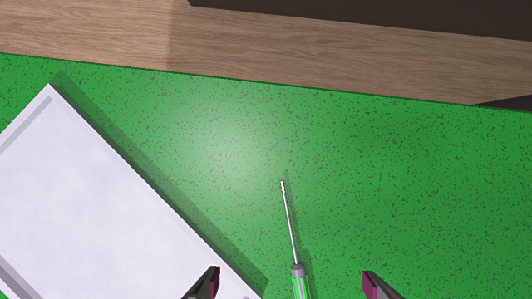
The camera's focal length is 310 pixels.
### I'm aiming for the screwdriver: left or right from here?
Right.

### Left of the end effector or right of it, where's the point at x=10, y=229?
Left.

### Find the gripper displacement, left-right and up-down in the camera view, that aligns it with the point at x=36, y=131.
21.1cm to the left; 6.5cm up.

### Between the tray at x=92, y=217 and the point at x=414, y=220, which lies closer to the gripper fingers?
The point at x=414, y=220.

